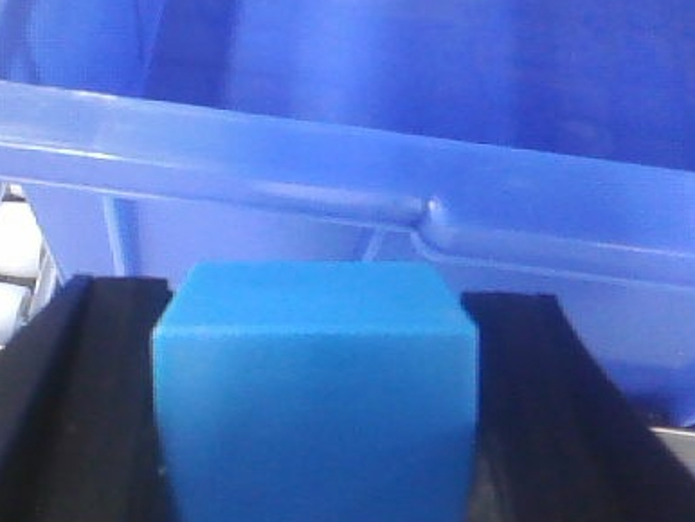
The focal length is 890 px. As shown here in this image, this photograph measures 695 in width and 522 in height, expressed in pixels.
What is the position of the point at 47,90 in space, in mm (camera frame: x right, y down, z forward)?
(-64, -36, 183)

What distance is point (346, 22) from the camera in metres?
0.410

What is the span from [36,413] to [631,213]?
14.1cm

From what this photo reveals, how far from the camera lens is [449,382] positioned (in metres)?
0.096

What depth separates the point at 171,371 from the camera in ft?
0.308

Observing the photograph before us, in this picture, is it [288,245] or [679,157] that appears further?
[679,157]

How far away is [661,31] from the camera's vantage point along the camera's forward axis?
17.25 inches

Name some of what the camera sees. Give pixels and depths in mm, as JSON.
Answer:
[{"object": "blue block", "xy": [314, 413], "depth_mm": 97}, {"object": "big blue bin", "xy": [274, 152], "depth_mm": 187}]

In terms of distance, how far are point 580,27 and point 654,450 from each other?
0.374m

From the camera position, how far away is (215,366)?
0.094 meters

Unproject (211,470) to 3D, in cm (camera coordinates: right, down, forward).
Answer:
(-1.5, 2.2, 9.7)

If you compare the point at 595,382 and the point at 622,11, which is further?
the point at 622,11

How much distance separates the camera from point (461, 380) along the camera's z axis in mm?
96

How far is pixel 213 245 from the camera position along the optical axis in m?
0.234

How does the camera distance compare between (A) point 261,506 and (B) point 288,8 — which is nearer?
(A) point 261,506

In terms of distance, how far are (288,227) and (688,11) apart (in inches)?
12.49

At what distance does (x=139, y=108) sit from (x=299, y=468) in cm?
11.0

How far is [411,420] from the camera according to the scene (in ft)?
0.318
